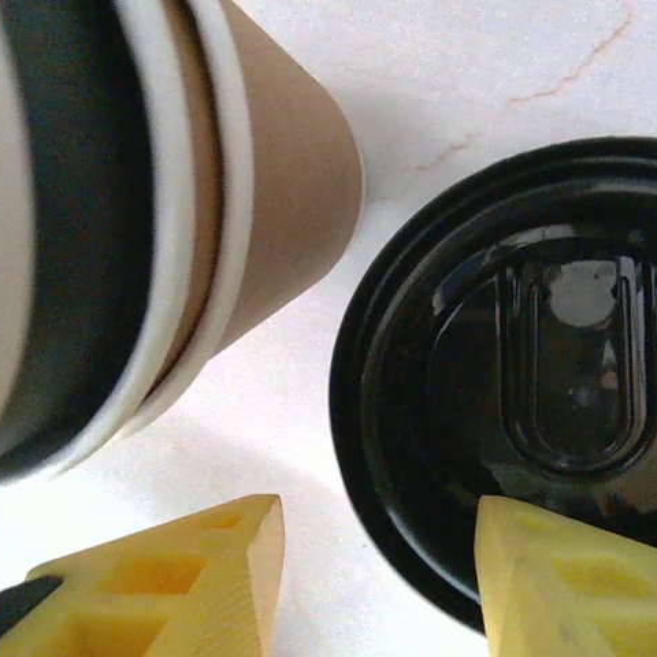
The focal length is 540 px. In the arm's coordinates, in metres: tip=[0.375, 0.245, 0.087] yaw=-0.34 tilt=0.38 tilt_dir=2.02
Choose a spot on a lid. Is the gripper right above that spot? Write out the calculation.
Lid: at (576, 341)
Going straight down, the gripper lands at: (392, 495)
Error right in the image ≈ 0.032 m
Error up in the image ≈ 0.028 m
Image right, in the arm's axes = (cos(yaw), sin(yaw)) = (cos(-0.34), sin(-0.34)) = (0.943, -0.333)
Image up, in the arm's axes = (-sin(yaw), cos(yaw)) = (0.333, 0.943)
Move = error right × image right + error up × image up = 0.032 × (0.943, -0.333) + 0.028 × (0.333, 0.943) = (0.040, 0.016) m
New position = tip + move = (0.375, 0.245) + (0.040, 0.016) = (0.415, 0.261) m
Length of the move = √(0.040² + 0.016²) = 0.043 m
Lined up (within 0.02 m)? 0.043 ≥ 0.02, so no
